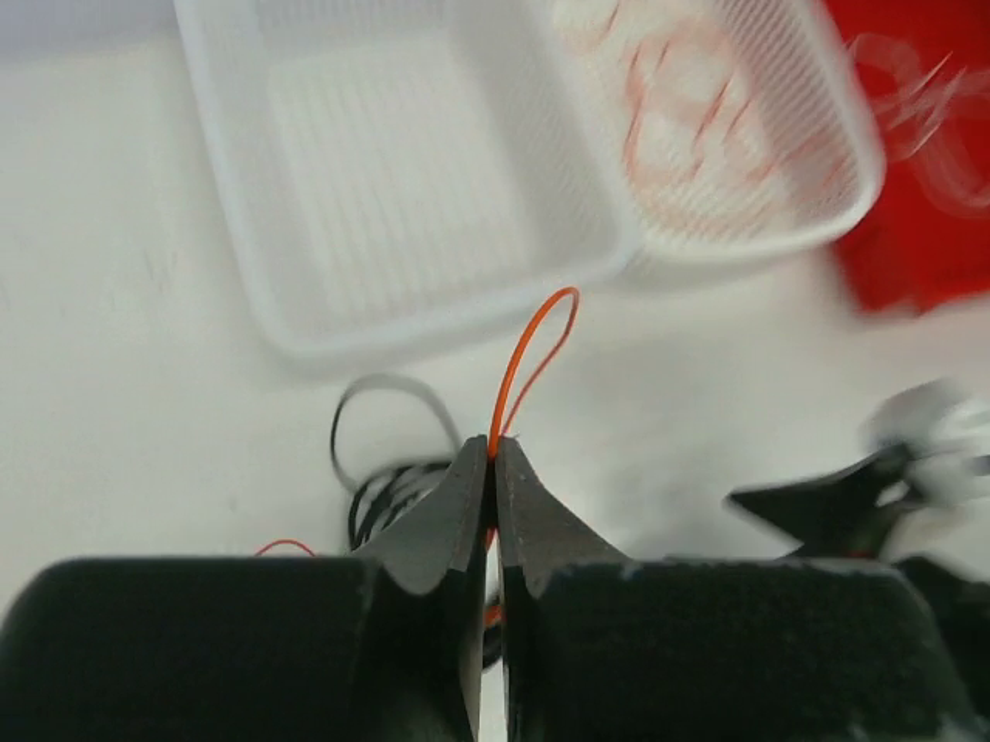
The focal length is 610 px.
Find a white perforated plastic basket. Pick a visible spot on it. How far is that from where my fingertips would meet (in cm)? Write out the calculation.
Where the fingertips would meet: at (491, 450), depth: about 14.9 cm
White perforated plastic basket: at (418, 181), depth: about 52.3 cm
Forward = object depth - fingertip depth = 52.3 - 14.9 = 37.4 cm
Right of the fingertips: about -6.8 cm
Down from the fingertips: about -18.9 cm
Total distance = sqrt(forward^2 + right^2 + down^2) = sqrt(37.4^2 + (-6.8)^2 + (-18.9)^2) = 42.5 cm
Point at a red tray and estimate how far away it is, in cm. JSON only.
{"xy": [947, 91], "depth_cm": 60.7}
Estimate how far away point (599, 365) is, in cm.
50.2
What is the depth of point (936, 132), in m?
0.59
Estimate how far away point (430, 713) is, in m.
0.07
